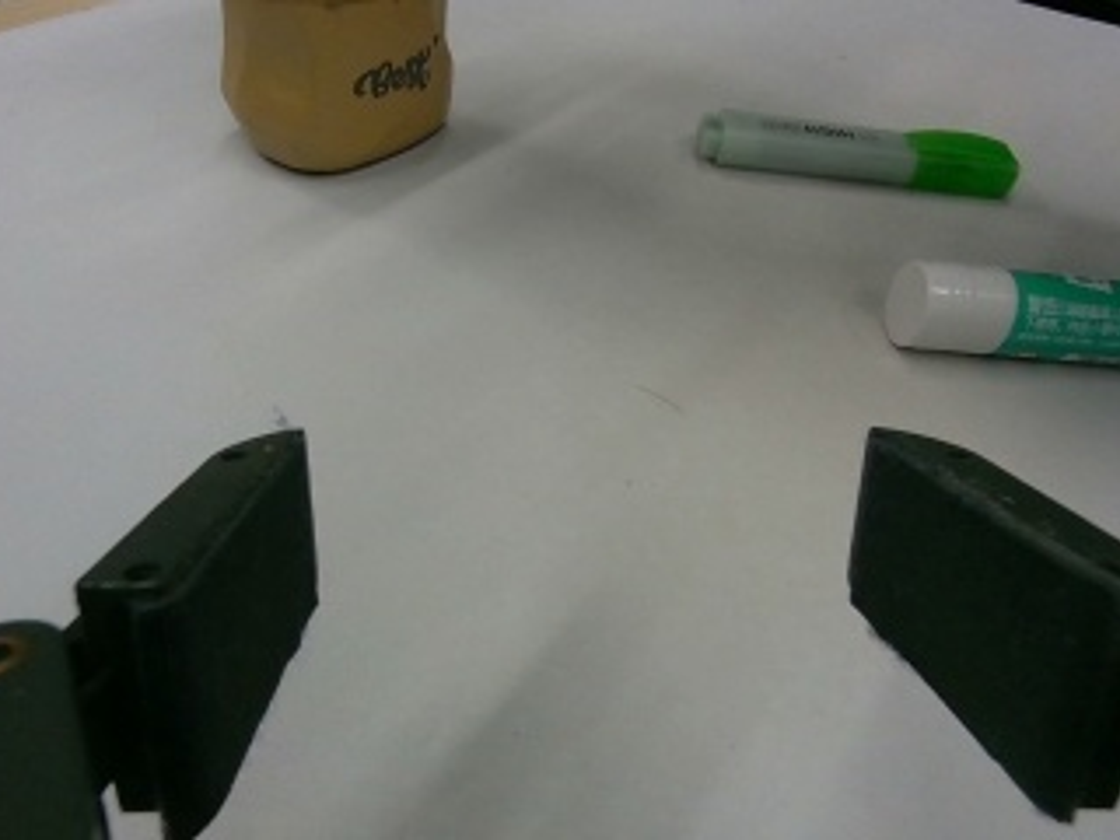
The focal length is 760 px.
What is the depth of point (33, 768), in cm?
4.9
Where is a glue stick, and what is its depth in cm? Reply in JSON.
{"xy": [1069, 320], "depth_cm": 21.1}
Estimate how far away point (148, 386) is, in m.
0.200
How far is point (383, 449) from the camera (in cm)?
19.1
